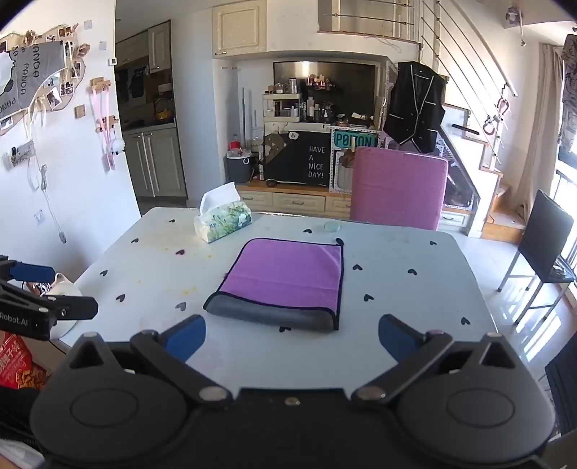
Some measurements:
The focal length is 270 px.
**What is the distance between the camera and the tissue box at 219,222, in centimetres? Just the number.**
80.4

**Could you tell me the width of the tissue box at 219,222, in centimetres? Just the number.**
9.5

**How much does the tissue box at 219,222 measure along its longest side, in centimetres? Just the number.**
18.9

